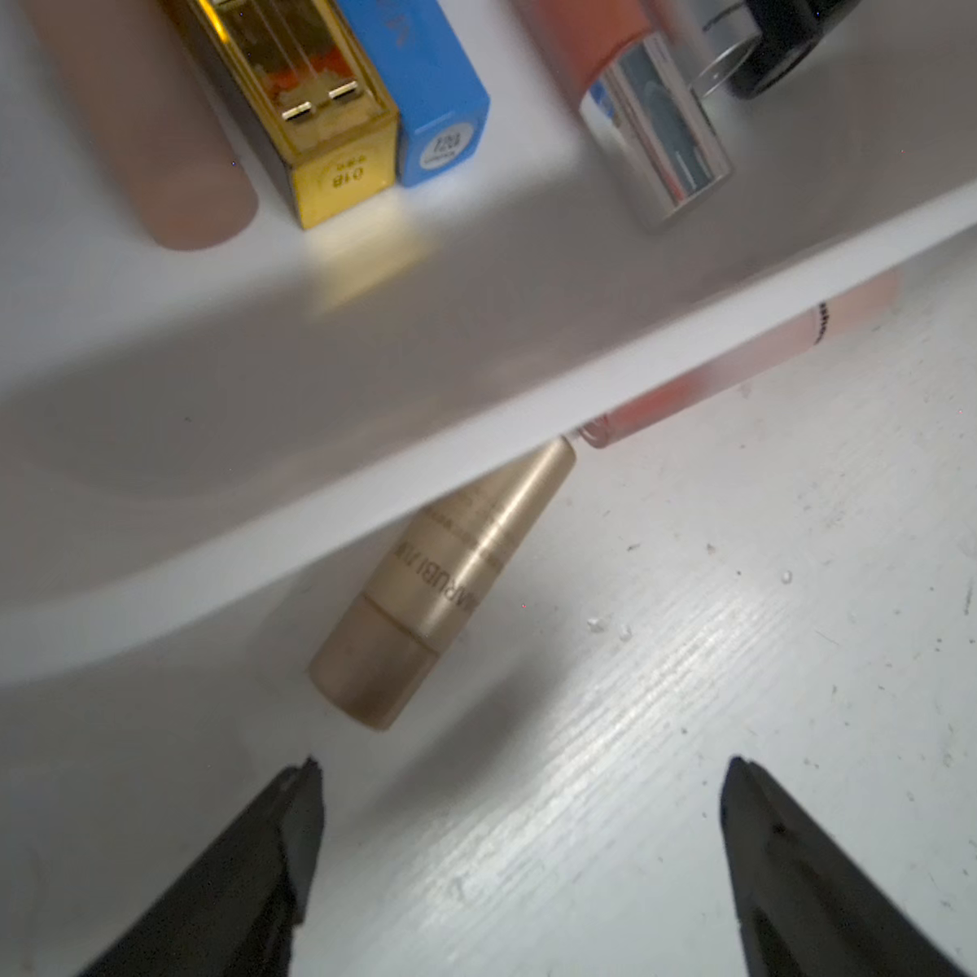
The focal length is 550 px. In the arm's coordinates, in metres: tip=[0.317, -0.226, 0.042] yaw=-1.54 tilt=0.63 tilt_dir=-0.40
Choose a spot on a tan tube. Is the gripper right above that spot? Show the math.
Tan tube: at (111, 42)
Spot straight below the gripper: (485, 731)
Error right in the image ≈ -0.070 m
Error up in the image ≈ 0.119 m
Image right, in the arm's axes = (cos(yaw), sin(yaw)) = (cos(-1.54), sin(-1.54)) = (0.031, -1.000)
Image up, in the arm's axes = (-sin(yaw), cos(yaw)) = (1.000, 0.031)
Move = error right * image right + error up * image up = -0.070 * (0.031, -1.000) + 0.119 * (1.000, 0.031) = (0.117, 0.074) m
Target = tip + move = (0.317, -0.226) + (0.117, 0.074) = (0.434, -0.152) m
Distance to move = sqrt(0.117^2 + 0.074^2) = 0.138 m
Lined up (within 0.02 m)? 0.138 >= 0.02, so no
